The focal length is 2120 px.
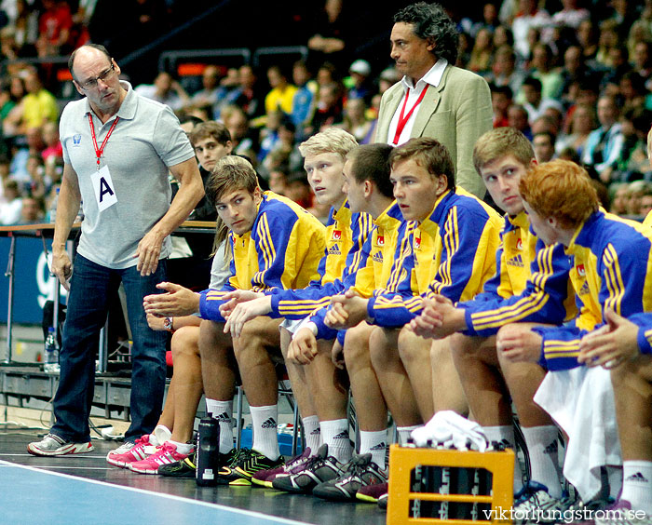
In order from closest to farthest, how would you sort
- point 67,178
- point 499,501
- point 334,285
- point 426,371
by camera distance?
1. point 499,501
2. point 426,371
3. point 334,285
4. point 67,178

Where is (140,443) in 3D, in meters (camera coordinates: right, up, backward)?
(-0.85, -0.83, -9.66)

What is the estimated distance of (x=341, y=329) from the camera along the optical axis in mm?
8219

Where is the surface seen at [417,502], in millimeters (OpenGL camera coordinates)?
(270, -705, -6230)

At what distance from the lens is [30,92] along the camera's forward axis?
28.6 m

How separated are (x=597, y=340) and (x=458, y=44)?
3896mm

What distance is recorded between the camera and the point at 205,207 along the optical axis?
498 inches

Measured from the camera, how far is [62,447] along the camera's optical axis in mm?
10281

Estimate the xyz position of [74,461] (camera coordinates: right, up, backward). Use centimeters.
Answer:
(-117, -92, -982)

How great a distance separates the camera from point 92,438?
1203 centimetres

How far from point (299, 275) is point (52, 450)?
165 centimetres

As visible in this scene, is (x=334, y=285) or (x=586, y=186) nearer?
(x=586, y=186)

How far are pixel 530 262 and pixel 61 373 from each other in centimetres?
387

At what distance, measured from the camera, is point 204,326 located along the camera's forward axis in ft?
30.1

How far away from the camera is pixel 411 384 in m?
7.62

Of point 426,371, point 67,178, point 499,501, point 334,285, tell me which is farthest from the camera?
point 67,178

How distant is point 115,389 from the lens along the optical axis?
484 inches

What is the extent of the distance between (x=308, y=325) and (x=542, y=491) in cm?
169

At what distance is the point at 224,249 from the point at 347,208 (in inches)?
47.2

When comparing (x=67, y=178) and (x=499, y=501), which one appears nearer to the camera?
(x=499, y=501)

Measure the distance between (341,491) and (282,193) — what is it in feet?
34.8

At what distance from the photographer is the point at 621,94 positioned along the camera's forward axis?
1669cm

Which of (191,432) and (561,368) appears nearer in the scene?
(561,368)
